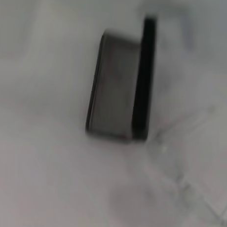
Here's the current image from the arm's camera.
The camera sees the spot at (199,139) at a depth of 45.6 cm.
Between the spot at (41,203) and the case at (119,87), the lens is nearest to the spot at (41,203).
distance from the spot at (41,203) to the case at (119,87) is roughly 19.0 cm
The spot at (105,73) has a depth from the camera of 43.2 cm.
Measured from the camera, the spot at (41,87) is 39.9 cm away.
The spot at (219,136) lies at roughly 46.9 cm from the camera.
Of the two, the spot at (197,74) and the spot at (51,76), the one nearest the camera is the spot at (51,76).
